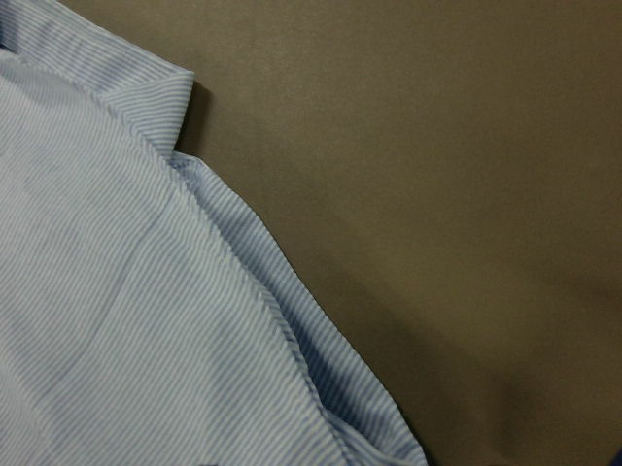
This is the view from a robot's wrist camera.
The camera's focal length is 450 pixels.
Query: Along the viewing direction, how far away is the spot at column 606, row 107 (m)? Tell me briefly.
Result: The estimated depth of the spot at column 606, row 107 from the camera is 0.158 metres.
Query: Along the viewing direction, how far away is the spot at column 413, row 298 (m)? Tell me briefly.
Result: The estimated depth of the spot at column 413, row 298 from the camera is 0.169 metres.
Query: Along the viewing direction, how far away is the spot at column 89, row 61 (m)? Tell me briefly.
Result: The estimated depth of the spot at column 89, row 61 from the camera is 0.240 metres.
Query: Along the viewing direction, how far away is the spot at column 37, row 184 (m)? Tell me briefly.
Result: The estimated depth of the spot at column 37, row 184 from the camera is 0.221 metres.
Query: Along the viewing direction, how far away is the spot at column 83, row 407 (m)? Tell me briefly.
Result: The estimated depth of the spot at column 83, row 407 from the camera is 0.189 metres.
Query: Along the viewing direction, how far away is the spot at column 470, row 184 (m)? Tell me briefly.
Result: The estimated depth of the spot at column 470, row 184 from the camera is 0.169 metres.
